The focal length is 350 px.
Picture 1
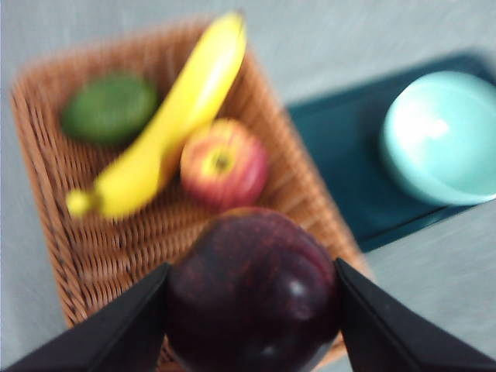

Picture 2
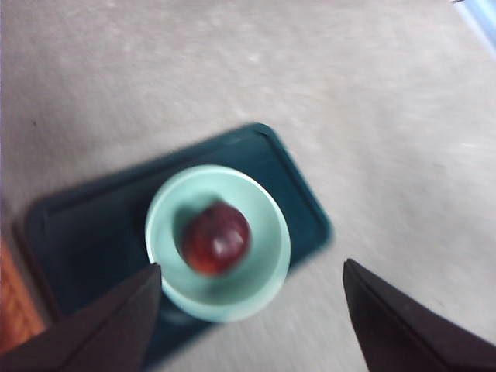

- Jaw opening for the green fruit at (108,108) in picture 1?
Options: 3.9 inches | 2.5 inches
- 2.5 inches
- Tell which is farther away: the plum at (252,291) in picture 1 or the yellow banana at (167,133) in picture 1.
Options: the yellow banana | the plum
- the yellow banana
